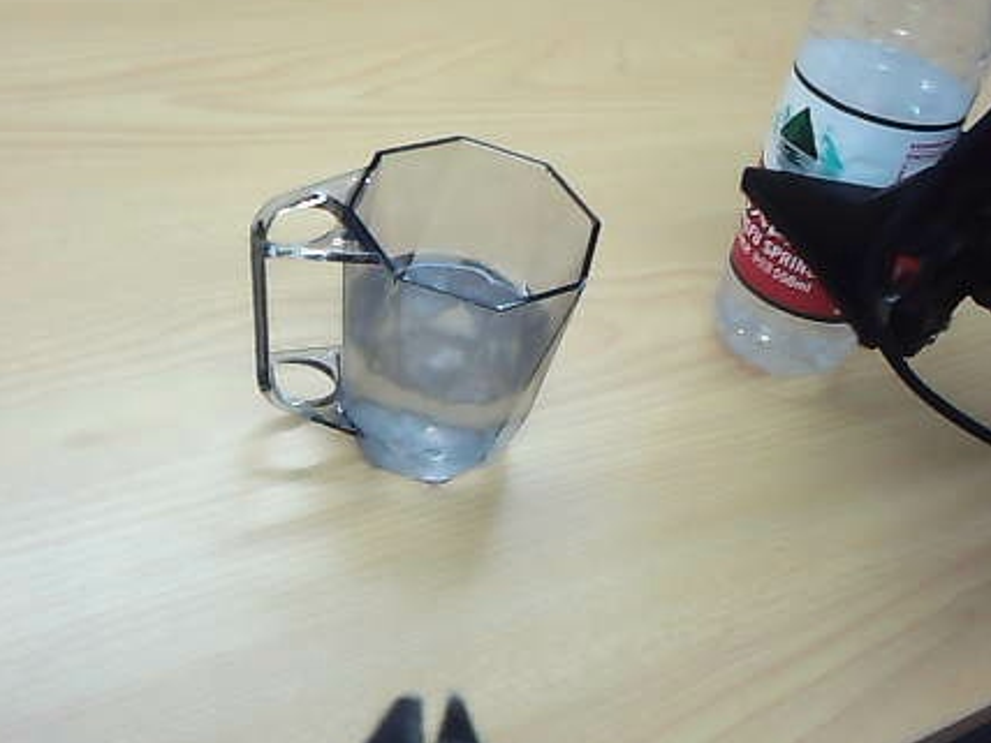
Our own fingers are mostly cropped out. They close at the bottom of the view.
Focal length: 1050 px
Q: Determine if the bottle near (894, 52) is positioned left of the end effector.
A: No
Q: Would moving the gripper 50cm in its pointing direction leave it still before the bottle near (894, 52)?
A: No
